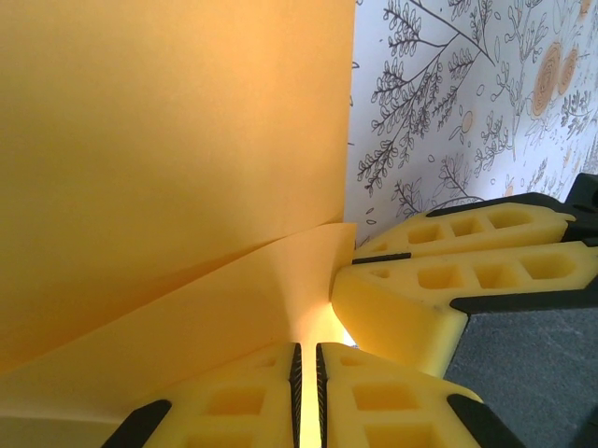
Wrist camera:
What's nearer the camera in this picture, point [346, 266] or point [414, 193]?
point [346, 266]
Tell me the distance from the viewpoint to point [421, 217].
around 12.2 centimeters
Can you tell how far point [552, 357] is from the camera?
around 7.5 centimeters
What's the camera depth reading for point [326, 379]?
around 7.2 centimeters
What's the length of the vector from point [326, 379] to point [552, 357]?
around 4.8 centimeters
